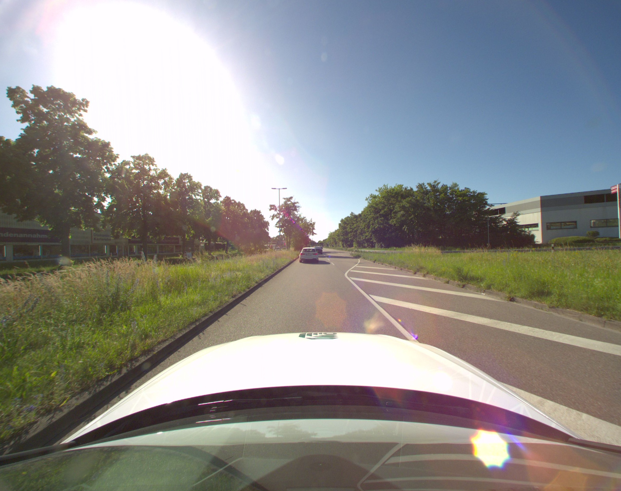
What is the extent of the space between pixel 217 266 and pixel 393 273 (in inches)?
358

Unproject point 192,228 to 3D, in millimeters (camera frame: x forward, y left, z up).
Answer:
(39761, 20931, 2659)

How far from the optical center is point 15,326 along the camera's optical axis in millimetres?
3174

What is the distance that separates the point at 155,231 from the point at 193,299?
113 feet

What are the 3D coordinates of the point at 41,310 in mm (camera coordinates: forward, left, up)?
(3911, 4610, -1098)

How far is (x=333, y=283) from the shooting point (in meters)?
9.33

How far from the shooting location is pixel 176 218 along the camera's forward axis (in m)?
34.2

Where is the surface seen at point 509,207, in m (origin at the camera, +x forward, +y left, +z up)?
(43.82, -36.77, 6.73)

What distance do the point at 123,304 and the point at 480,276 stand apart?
10208mm

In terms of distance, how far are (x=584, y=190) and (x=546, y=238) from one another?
27.1 ft

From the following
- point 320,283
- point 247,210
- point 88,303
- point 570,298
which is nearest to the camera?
point 88,303

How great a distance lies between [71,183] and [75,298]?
2430cm

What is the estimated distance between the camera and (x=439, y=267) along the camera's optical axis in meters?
11.3

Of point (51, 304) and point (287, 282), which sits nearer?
point (51, 304)

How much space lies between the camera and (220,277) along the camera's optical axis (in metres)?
7.67

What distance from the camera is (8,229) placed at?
961 inches

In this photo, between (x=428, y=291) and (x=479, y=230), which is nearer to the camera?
(x=428, y=291)

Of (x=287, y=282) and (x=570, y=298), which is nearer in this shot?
(x=570, y=298)

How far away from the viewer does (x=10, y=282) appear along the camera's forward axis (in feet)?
46.1

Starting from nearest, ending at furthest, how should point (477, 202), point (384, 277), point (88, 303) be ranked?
point (88, 303) → point (384, 277) → point (477, 202)

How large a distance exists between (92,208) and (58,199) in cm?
224

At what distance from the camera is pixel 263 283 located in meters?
9.59

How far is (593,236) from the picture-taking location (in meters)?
33.3
